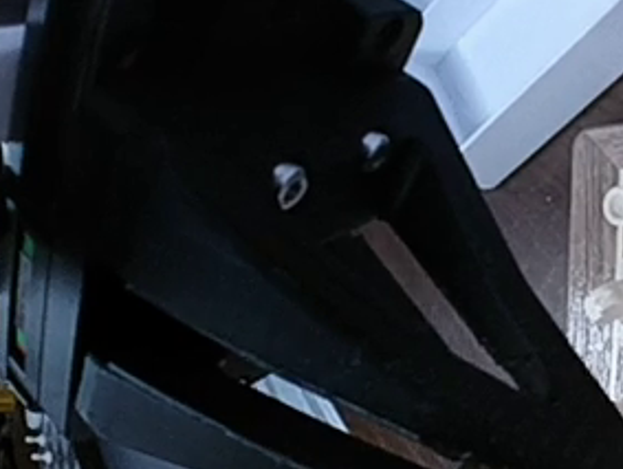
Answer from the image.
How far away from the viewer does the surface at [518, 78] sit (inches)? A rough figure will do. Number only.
13
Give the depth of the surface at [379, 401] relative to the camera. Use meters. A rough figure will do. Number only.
0.10
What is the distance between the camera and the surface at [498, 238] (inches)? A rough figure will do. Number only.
5
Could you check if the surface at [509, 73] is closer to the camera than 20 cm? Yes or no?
no
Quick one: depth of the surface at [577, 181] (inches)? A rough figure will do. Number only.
11
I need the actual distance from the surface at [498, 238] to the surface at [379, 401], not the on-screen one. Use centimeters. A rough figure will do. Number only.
4
